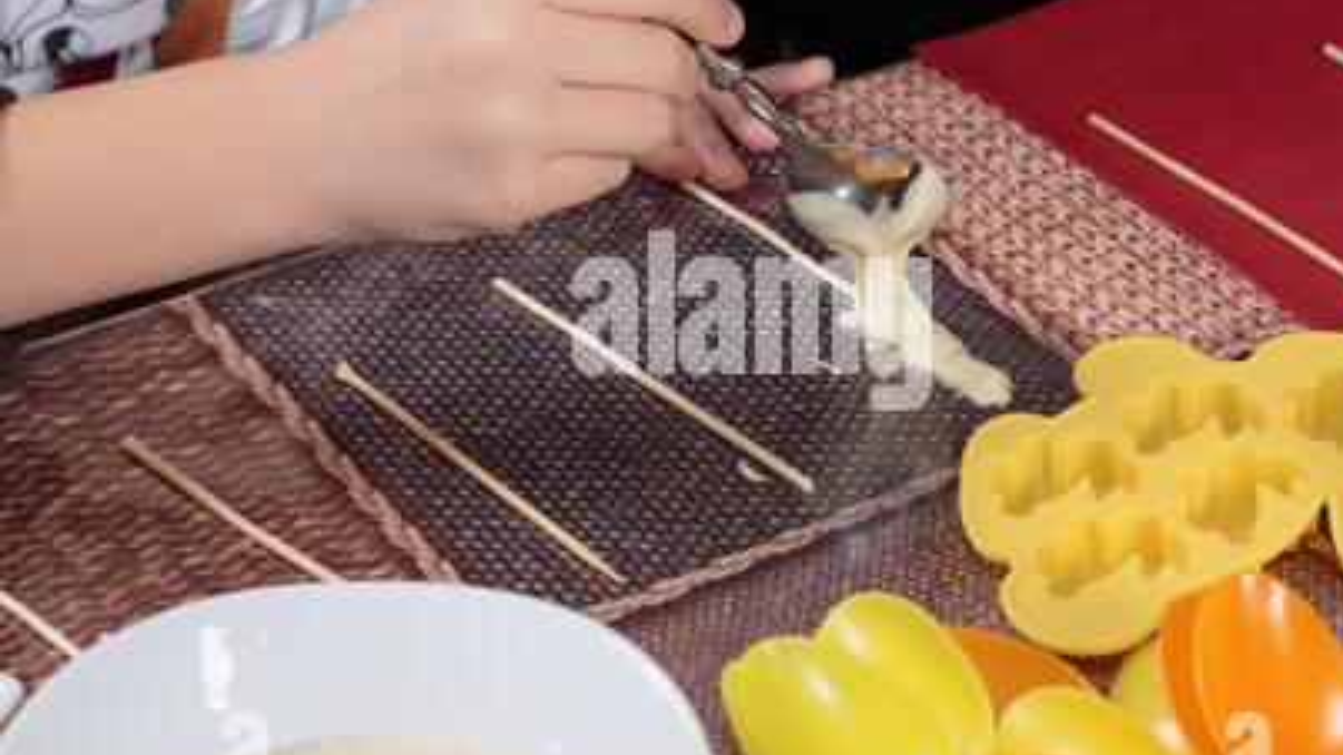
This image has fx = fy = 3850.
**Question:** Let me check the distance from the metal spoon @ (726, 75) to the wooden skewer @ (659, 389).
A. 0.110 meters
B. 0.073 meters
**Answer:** A. 0.110 meters

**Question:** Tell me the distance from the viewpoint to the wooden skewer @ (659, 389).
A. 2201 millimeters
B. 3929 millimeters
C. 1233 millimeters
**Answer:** C. 1233 millimeters

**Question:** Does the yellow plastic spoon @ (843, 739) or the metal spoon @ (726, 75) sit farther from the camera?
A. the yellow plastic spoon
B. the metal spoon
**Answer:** B. the metal spoon

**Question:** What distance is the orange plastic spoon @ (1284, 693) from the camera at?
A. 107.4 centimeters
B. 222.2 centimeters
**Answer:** A. 107.4 centimeters

